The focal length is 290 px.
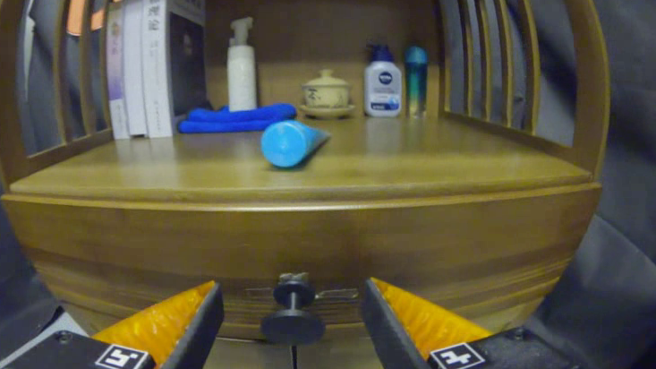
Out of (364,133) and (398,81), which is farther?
(398,81)

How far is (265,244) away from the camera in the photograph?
6.02 inches

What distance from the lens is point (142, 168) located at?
0.616 feet

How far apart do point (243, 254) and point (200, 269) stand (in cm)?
3.3

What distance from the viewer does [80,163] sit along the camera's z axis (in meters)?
0.205

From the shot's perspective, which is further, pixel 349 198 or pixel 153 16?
pixel 153 16

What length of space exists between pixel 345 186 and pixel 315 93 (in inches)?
11.27

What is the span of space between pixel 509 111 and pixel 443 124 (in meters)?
0.109

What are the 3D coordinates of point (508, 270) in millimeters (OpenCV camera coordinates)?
(143, 77, 181)

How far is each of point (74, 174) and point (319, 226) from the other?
212 mm

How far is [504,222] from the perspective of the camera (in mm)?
164

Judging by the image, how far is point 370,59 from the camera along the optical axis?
0.438 m

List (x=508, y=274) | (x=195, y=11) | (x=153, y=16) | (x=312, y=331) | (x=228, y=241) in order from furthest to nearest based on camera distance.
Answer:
(x=195, y=11) → (x=153, y=16) → (x=508, y=274) → (x=228, y=241) → (x=312, y=331)

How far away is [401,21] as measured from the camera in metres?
0.418

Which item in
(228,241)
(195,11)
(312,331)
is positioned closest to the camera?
(312,331)

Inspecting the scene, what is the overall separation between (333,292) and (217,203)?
3.67 inches

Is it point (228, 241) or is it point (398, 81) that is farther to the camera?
point (398, 81)

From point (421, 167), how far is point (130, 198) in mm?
189

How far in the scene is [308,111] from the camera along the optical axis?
0.414 meters

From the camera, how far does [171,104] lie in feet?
1.028

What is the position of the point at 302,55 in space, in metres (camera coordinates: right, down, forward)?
(-0.037, -0.244, 0.433)

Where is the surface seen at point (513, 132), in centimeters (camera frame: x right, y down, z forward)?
(22.6, -6.8, 28.8)

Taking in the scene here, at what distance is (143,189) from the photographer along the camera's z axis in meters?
0.148
